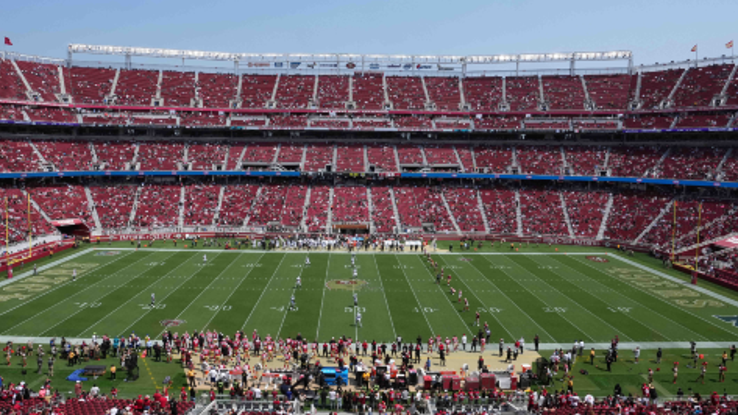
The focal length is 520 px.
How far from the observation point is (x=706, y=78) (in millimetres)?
62006

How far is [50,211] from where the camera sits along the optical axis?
4776cm

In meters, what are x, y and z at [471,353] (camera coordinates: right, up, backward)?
(4.74, -6.74, -24.63)

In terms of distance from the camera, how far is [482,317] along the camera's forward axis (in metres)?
29.3

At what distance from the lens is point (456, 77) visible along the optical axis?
251 ft

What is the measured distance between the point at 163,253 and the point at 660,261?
41881mm

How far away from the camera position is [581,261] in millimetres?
43830

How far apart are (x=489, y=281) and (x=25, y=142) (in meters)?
50.0

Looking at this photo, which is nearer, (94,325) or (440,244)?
(94,325)

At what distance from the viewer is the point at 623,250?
48959mm

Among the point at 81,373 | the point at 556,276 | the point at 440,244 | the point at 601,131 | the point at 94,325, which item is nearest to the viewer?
the point at 81,373

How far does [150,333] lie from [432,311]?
15.2 metres

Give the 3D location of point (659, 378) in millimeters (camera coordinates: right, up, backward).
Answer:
(12086, -7094, -22611)

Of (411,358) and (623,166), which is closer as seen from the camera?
(411,358)

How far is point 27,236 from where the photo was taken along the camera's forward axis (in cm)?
4169

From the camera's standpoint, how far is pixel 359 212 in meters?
55.0

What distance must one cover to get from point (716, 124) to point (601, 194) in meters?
13.1

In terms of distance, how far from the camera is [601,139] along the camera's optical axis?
6395 centimetres

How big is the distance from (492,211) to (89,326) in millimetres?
41775

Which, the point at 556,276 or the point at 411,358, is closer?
the point at 411,358

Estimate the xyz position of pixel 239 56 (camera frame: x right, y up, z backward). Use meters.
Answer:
(-19.20, 22.32, -74.36)

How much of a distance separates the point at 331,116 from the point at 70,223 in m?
33.6

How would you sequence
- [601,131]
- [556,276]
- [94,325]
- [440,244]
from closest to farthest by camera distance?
[94,325]
[556,276]
[440,244]
[601,131]
